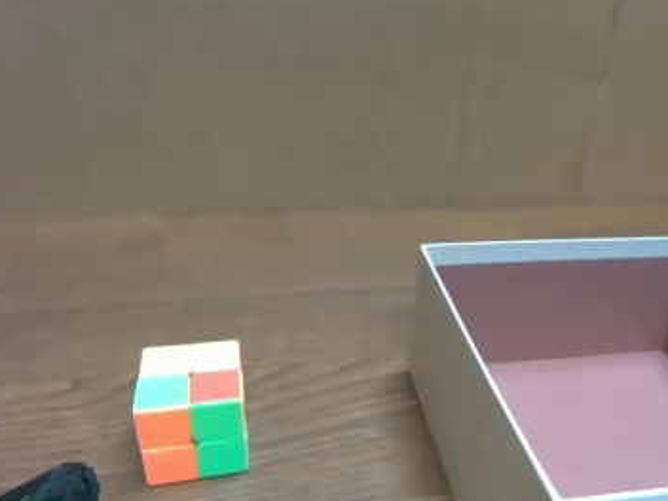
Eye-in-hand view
From this photo, how wide is the cube seen at <186, 410>?
I'd estimate 4.9 cm.
I'd like the distance from the camera to the cube seen at <186, 410>.
28.4 cm from the camera.
Compute the norm of the vector from the box seen at <625, 372> to the cube seen at <186, 410>.
Just about 28.2 cm.
I'd like the distance from the camera to the box.
Approximately 41.5 cm.
